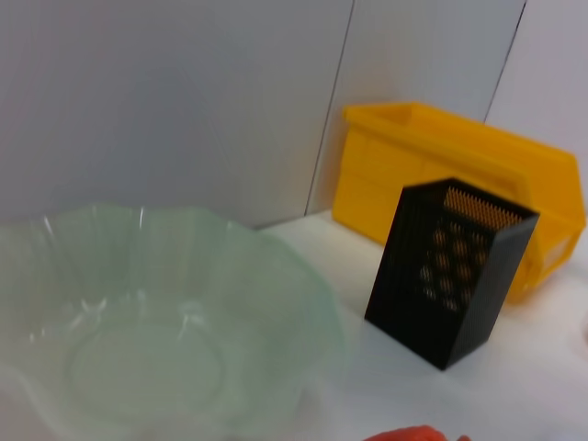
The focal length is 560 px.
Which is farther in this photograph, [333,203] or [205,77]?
[333,203]

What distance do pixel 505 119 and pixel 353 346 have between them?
55.2 cm

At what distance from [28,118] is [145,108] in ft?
0.26

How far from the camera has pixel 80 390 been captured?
0.31 m

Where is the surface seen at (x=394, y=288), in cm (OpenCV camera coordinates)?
(7.7, 4.7, 40.3)

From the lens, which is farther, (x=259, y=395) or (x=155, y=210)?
(x=155, y=210)

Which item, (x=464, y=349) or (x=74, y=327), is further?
(x=464, y=349)

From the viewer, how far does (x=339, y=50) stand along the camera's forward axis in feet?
1.68

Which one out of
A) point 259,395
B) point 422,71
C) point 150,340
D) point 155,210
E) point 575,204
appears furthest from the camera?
point 422,71

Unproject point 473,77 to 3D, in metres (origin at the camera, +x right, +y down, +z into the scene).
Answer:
(0.243, -0.191, 0.739)

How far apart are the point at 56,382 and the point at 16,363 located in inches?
1.02

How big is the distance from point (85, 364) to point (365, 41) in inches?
14.90

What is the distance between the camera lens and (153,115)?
0.40 meters

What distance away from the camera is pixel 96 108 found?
1.188ft

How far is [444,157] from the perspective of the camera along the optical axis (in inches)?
19.01

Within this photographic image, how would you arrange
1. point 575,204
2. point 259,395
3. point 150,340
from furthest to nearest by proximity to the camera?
point 575,204 > point 150,340 > point 259,395

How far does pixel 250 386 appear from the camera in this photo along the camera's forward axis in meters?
0.34

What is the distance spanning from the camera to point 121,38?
356 mm

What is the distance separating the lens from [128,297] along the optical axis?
1.265ft

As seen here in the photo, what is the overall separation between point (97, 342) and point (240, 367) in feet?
0.29

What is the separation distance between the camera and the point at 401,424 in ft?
1.10

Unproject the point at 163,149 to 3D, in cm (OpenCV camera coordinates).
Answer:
(-9.2, -5.5, 41.5)

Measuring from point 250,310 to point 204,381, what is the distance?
0.207 feet
